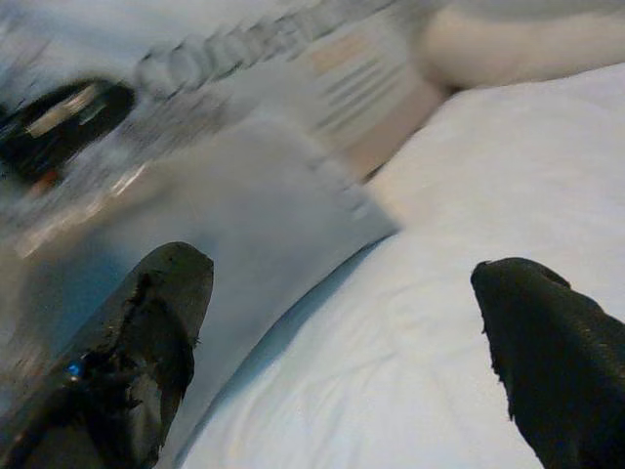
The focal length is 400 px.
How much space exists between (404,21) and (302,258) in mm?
707

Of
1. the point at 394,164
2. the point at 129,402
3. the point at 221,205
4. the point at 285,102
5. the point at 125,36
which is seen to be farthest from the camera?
the point at 394,164

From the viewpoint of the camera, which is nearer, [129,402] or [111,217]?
[129,402]

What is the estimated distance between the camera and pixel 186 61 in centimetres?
49.4

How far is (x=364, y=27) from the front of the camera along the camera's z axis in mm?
752

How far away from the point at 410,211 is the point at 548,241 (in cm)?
17.7

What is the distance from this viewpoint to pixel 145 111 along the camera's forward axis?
455 mm

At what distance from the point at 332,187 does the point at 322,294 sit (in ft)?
0.395

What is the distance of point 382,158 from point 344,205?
31.6 cm

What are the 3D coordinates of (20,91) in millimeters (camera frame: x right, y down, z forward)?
(-279, -133, 378)

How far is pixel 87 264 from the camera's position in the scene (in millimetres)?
307

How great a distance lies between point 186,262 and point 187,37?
0.498 m

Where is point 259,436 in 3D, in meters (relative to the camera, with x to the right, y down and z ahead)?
(-0.043, 0.161, 0.311)

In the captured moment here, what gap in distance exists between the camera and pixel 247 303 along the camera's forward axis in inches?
14.58

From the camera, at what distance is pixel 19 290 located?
295mm

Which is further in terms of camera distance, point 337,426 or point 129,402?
point 337,426

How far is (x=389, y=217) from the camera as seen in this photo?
1.694 ft

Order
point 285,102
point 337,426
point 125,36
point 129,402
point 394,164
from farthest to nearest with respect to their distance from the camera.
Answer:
point 394,164 → point 285,102 → point 125,36 → point 337,426 → point 129,402

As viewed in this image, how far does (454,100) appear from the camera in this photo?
2.982ft

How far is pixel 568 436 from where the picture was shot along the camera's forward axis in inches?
2.65

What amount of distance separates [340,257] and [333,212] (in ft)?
0.173

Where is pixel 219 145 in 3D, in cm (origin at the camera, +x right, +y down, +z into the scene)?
(-9.4, -8.6, 39.8)

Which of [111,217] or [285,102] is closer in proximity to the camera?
[111,217]
